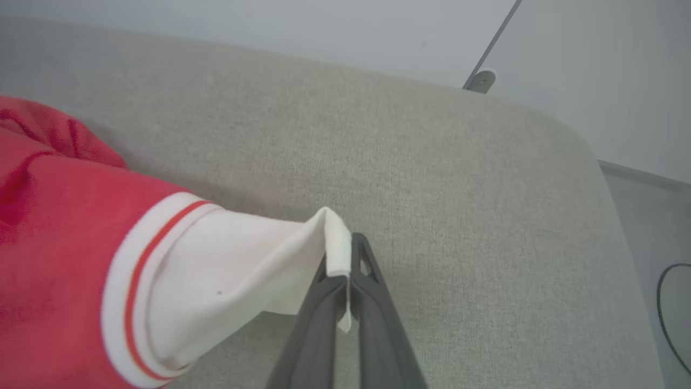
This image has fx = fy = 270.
[request] Give the depth of the spot at 292,156 relative to the camera.
[reply] About 232 millimeters
[request] Say the depth of the spot at 481,213.
[reply] About 239 millimeters
[request] Can you tell me which is farther away, the spot at 67,75 or the spot at 449,78?
[reply] The spot at 449,78
[request] does the spot at 616,248 sit further than 380 millimeters away from the lens
(yes/no)
[reply] No
[request] Taking 400 millimeters as the threshold, is the spot at 120,72 beyond it from the camera? (yes/no)
[reply] No
[request] Find the real distance, not the image one, between the spot at 67,75 and the spot at 120,72.
[reply] About 48 millimeters
[request] Looking at this photo, what's the depth of the spot at 417,339?
[reply] About 183 millimeters
